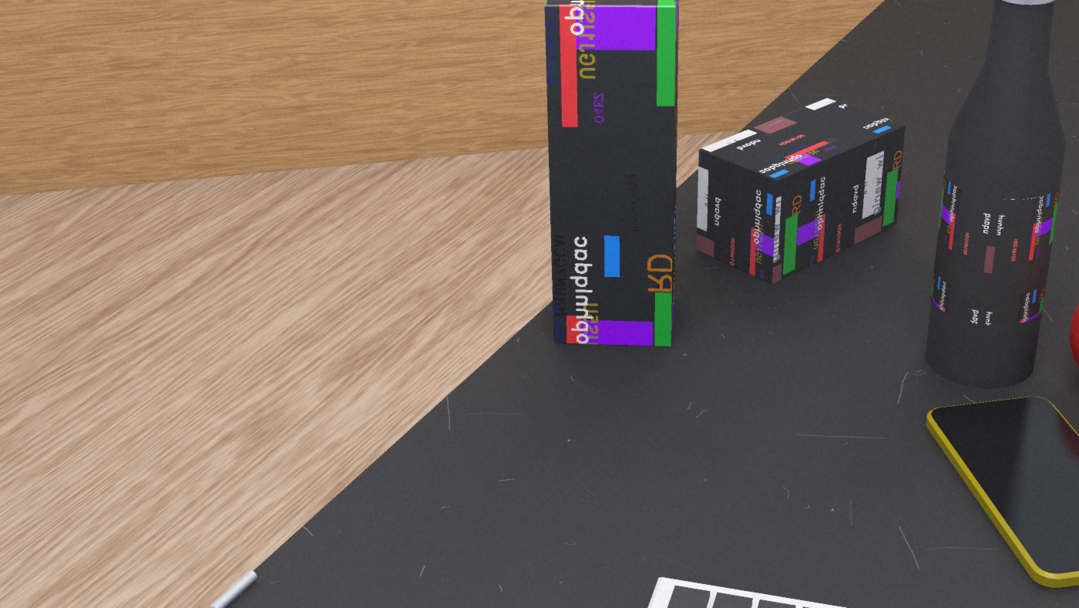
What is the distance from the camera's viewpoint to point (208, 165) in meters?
3.252

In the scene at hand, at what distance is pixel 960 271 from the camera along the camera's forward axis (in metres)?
0.842

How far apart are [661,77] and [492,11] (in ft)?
7.900

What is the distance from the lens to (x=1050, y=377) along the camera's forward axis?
2.869 feet

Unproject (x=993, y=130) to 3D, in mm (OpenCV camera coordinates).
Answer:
(231, -88, 801)

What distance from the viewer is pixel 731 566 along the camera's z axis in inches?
29.04

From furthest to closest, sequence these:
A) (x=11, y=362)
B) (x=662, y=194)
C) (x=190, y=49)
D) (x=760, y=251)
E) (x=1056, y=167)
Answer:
1. (x=190, y=49)
2. (x=11, y=362)
3. (x=760, y=251)
4. (x=662, y=194)
5. (x=1056, y=167)

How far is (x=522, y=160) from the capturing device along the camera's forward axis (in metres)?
3.299

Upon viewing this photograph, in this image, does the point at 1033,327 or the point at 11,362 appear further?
the point at 11,362

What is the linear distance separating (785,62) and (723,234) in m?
2.430

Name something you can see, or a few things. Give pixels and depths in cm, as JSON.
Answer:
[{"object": "phone", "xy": [1020, 477], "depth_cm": 77.9}]

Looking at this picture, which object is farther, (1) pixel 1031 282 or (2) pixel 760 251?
(2) pixel 760 251

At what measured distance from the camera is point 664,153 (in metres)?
0.855

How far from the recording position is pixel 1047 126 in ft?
2.624

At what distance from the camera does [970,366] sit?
86.2cm

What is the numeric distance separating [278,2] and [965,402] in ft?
8.088

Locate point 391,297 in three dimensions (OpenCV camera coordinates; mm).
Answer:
(-262, -12, 2790)

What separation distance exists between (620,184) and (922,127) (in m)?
0.408
